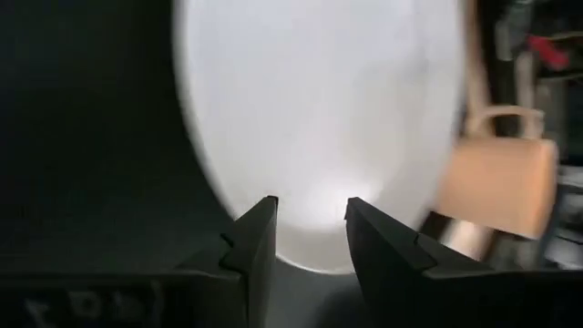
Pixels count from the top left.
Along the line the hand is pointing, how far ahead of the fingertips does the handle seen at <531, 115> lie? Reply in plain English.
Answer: Something like 178 mm.
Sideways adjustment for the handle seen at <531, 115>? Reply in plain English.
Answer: I'd say 216 mm to the right.
